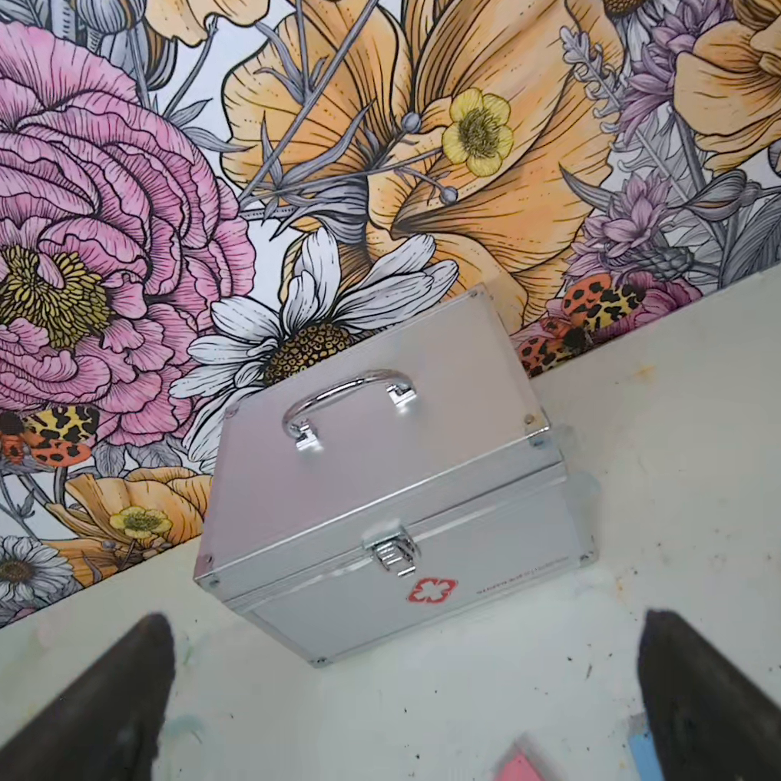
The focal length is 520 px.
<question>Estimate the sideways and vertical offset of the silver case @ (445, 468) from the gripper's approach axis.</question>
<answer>26 millimetres to the right, 115 millimetres down</answer>
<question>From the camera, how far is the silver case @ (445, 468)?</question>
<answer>Around 314 millimetres</answer>
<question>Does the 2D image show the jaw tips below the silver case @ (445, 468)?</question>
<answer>Yes</answer>
